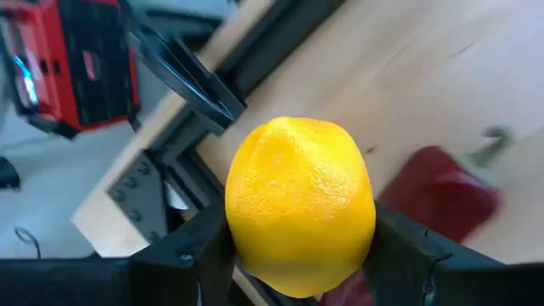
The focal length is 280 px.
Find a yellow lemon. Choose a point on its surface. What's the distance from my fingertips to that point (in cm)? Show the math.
Where the fingertips would meet: pixel (299, 203), depth ~ 11.0 cm
Yellow lemon: pixel (299, 202), depth ~ 7.2 cm
Ahead = object depth - fingertip depth = 7.2 - 11.0 = -3.8 cm
Right of the fingertips ~ -0.4 cm
Down from the fingertips ~ -0.7 cm
Straight-line distance = sqrt(ahead**2 + right**2 + down**2) = sqrt((-3.8)**2 + (-0.4)**2 + (-0.7)**2) = 3.9 cm
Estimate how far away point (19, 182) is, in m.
2.04
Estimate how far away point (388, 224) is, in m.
0.08
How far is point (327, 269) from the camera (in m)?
0.08
